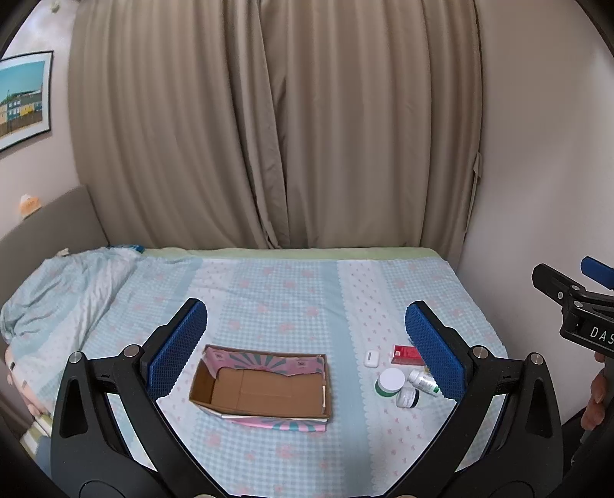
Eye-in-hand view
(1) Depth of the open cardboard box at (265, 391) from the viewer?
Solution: approximately 20.9 inches
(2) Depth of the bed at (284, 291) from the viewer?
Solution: approximately 35.6 inches
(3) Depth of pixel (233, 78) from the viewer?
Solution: approximately 28.3 inches
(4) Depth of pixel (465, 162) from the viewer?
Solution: approximately 33.9 inches
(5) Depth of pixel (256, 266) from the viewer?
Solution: approximately 41.5 inches
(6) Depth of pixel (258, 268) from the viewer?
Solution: approximately 41.0 inches
